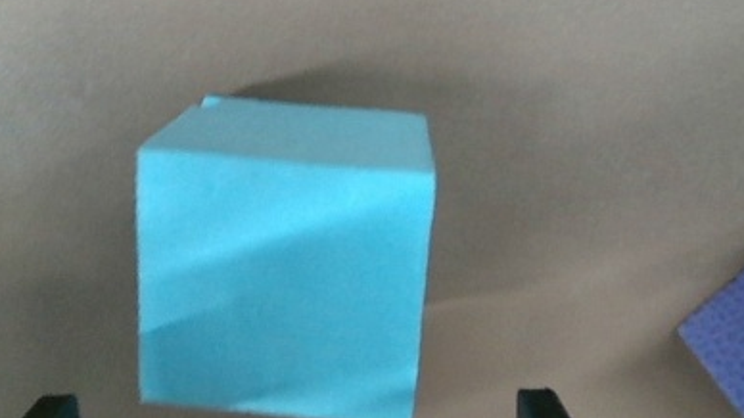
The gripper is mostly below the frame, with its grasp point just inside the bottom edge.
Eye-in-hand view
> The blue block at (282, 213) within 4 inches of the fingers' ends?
yes
